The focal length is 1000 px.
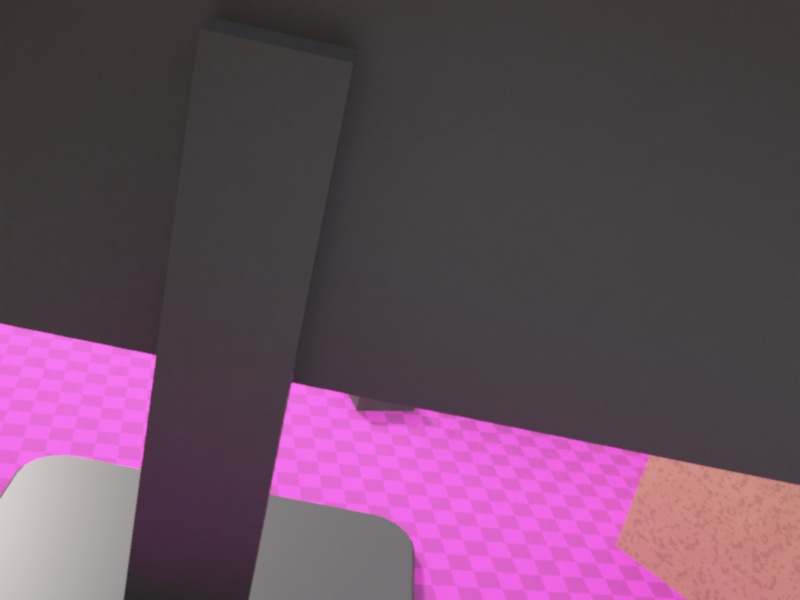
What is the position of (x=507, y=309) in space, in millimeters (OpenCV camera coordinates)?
(45, 4, 421)

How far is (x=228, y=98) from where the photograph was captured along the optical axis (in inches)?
14.19

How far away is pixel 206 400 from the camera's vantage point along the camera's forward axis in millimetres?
412

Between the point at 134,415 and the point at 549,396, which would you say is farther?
the point at 134,415

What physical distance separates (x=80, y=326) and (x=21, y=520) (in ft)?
0.443

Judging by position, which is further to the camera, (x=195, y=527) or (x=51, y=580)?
(x=51, y=580)

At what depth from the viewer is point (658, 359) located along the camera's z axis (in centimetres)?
42.9

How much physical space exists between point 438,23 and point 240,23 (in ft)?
0.243

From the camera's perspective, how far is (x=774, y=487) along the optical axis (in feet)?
1.737

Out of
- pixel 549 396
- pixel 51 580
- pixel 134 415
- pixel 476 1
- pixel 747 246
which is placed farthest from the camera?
pixel 134 415

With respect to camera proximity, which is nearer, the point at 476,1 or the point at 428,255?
the point at 476,1

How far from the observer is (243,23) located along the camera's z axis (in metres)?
0.375

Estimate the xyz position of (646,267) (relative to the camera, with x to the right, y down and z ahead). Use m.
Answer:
(0.101, -0.013, 0.412)

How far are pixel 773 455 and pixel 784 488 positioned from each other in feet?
0.297

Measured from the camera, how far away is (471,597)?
0.540 meters

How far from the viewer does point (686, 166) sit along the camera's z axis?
0.394 m

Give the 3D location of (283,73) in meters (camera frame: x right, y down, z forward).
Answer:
(-0.041, -0.080, 0.356)

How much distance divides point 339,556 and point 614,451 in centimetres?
26.2

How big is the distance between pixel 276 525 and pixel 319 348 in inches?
6.09

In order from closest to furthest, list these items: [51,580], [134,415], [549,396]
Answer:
[549,396] < [51,580] < [134,415]

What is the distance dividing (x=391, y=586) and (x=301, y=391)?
20.6 cm

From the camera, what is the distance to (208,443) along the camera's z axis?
16.55 inches

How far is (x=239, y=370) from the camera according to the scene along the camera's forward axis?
1.331ft
